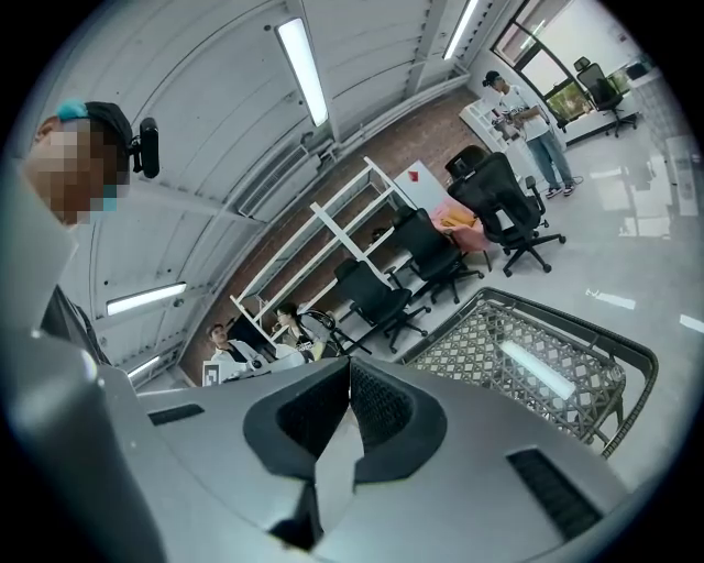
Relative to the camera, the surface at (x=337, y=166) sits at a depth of 2.57 m.
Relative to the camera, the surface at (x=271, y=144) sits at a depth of 1.64 m.
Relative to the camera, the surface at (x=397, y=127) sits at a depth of 2.40 m.
